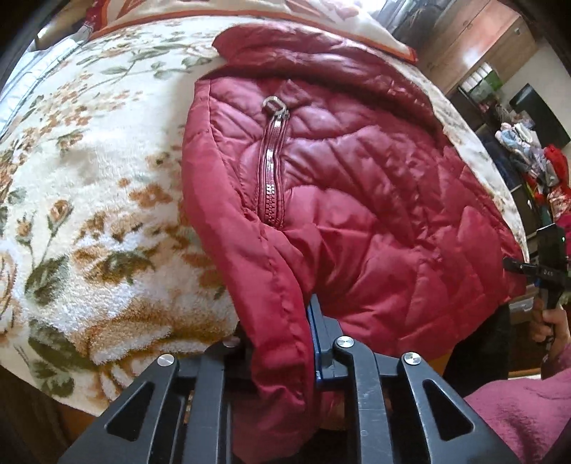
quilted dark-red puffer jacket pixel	357,186
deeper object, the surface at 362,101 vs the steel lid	not in view
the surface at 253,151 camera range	15.5 cm
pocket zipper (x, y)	271,171
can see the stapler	0
